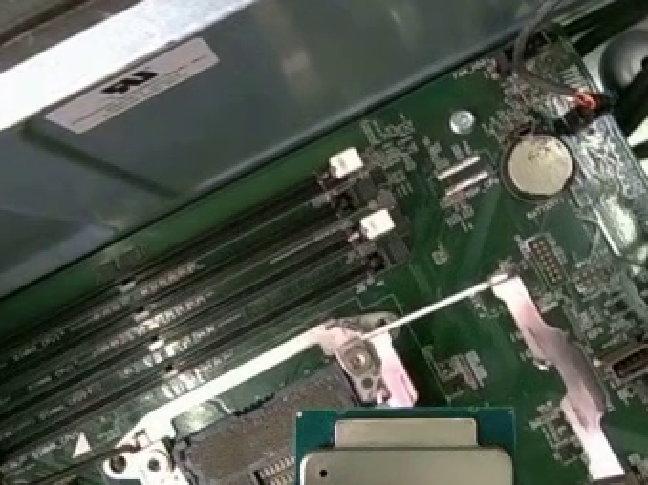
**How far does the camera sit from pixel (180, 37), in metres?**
Along the camera's viewing axis, pixel (180, 37) is 0.095 metres out.

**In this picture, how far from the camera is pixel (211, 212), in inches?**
From the lens, pixel (211, 212) is about 9.5 inches away.

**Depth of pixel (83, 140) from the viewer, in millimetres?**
The distance from the camera to pixel (83, 140) is 146 millimetres.

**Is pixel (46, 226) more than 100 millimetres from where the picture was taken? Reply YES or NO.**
YES

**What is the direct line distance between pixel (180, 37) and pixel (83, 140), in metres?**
A string stretched from pixel (180, 37) to pixel (83, 140) would measure 0.058 metres.

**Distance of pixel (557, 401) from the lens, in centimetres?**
Pixel (557, 401) is at a depth of 23.5 centimetres.

